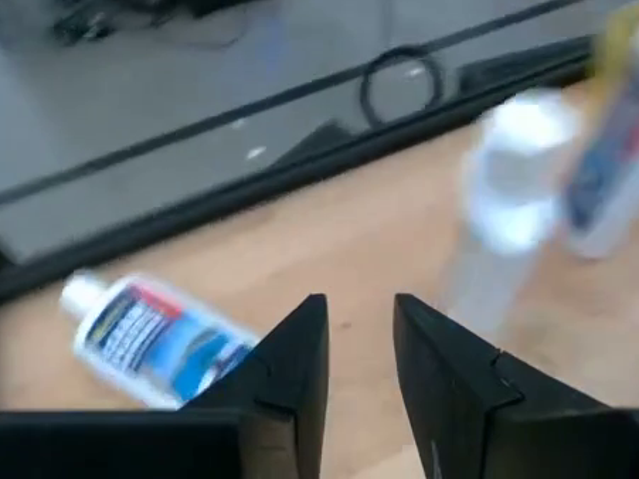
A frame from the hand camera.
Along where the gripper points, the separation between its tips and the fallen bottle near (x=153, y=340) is 0.142 meters.
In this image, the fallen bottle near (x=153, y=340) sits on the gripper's left.
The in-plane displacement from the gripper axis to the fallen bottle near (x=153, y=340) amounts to 0.109 meters to the left and 0.104 meters down.
